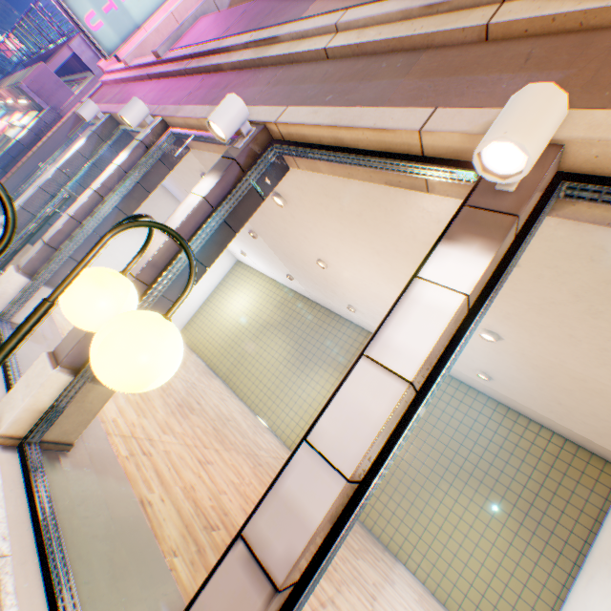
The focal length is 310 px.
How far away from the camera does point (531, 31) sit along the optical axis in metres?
2.29

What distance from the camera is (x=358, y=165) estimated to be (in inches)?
117

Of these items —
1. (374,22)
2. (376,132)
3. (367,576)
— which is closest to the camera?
(376,132)

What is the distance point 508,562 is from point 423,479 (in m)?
2.03

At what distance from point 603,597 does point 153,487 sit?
6820 millimetres

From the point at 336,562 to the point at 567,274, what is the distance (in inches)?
213

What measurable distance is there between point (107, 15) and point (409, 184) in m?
9.76

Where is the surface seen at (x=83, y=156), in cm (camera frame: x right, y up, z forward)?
(-506, 341, 696)

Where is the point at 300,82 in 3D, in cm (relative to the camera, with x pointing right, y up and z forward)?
(-6, 263, 361)

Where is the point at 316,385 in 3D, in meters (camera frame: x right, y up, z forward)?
(0.35, -2.57, 9.86)

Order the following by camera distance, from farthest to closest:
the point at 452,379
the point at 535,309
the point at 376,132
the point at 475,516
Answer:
the point at 452,379 > the point at 475,516 > the point at 535,309 > the point at 376,132

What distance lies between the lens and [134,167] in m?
5.27

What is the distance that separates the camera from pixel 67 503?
282 centimetres

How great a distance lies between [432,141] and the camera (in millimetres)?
2350

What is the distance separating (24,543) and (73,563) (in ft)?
1.27

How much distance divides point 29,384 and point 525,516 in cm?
895

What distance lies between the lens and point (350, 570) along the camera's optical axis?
5137mm

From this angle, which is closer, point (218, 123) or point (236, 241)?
point (218, 123)

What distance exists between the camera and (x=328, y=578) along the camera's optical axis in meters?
4.52

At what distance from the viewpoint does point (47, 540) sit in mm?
2332

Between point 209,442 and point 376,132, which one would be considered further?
point 209,442

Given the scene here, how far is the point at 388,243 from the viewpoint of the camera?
14.5ft

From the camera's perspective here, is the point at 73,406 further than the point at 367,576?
No
